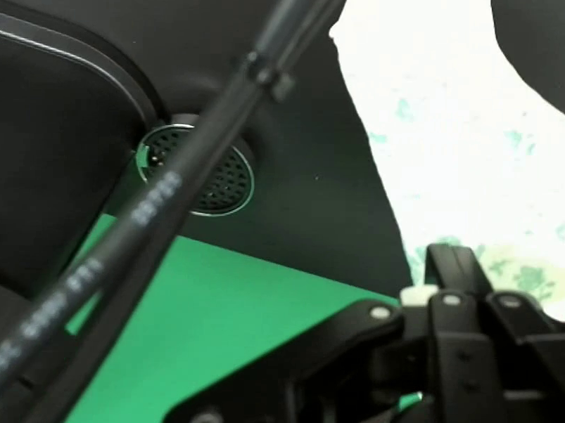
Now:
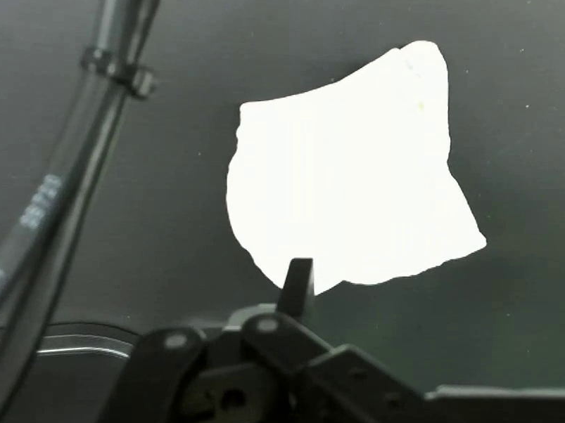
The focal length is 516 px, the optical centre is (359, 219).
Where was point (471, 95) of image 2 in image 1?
out of view
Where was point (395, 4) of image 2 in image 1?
out of view
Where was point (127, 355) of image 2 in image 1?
[121, 83]
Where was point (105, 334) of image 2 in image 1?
[103, 51]
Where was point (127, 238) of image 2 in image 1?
out of view
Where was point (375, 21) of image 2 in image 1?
out of view
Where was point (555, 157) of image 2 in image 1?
out of view
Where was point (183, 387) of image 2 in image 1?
on the gripper
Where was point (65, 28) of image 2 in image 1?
out of view
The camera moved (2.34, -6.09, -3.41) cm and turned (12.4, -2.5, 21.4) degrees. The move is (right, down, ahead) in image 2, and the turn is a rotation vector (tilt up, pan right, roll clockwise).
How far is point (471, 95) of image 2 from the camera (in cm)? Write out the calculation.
In image 1: out of view, so can't triangulate
Depth by eye ≈ 35.2 cm
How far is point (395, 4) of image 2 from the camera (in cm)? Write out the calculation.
In image 1: out of view, so can't triangulate
Depth by eye ≈ 31.6 cm
